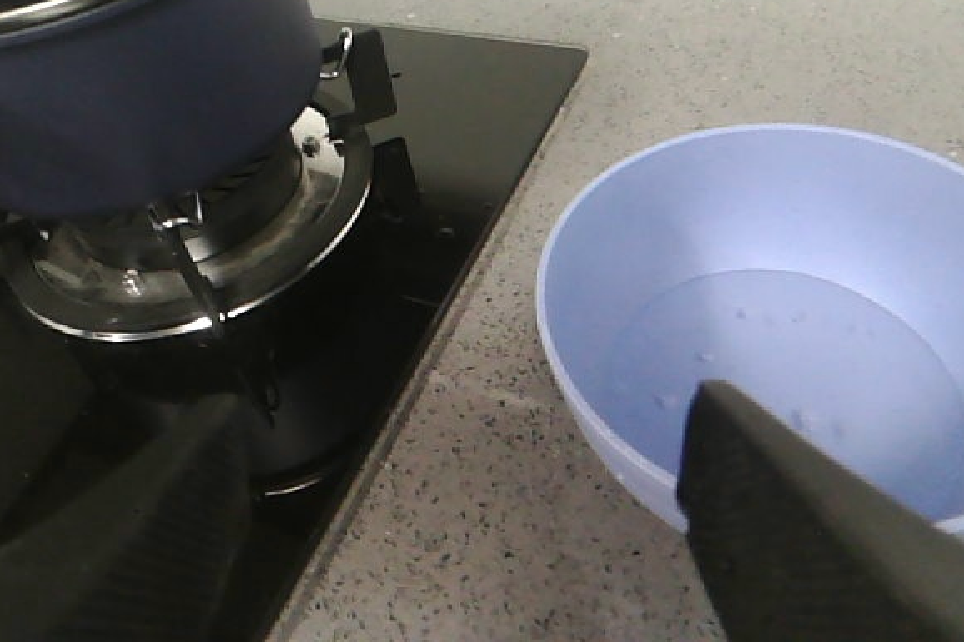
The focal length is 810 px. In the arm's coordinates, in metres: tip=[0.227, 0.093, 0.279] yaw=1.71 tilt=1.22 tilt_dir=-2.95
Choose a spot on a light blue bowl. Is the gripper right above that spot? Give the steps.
Light blue bowl: at (808, 265)
Spot straight below the gripper: below the picture
Offset right in the picture ≈ 0.106 m
Offset up in the picture ≈ 0.146 m
Picture right, in the arm's axes = (cos(yaw), sin(yaw)) = (cos(1.71), sin(1.71)) = (-0.139, 0.990)
Picture up, in the arm's axes = (-sin(yaw), cos(yaw)) = (-0.990, -0.139)
Move = offset right × picture right + offset up × picture up = 0.106 × (-0.139, 0.990) + 0.146 × (-0.990, -0.139) = (-0.159, 0.085) m
New position = tip + move = (0.227, 0.093) + (-0.159, 0.085) = (0.068, 0.178) m
Length of the move = √((-0.159)² + 0.085²) = 0.180 m
Lined up (within 0.02 m)? 0.180 ≥ 0.02, so no
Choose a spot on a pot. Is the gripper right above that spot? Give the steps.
Pot: at (125, 45)
Spot straight below the gripper: below the picture
Offset right in the picture ≈ -0.111 m
Offset up in the picture ≈ 0.172 m
Picture right, in the arm's axes = (cos(yaw), sin(yaw)) = (cos(1.71), sin(1.71)) = (-0.139, 0.990)
Picture up, in the arm's axes = (-sin(yaw), cos(yaw)) = (-0.990, -0.139)
Move = offset right × picture right + offset up × picture up = -0.111 × (-0.139, 0.990) + 0.172 × (-0.990, -0.139) = (-0.155, -0.134) m
New position = tip + move = (0.227, 0.093) + (-0.155, -0.134) = (0.072, -0.041) m
Length of the move = √((-0.155)² + (-0.134)²) = 0.205 m
Lined up (within 0.02 m)? 0.205 ≥ 0.02, so no
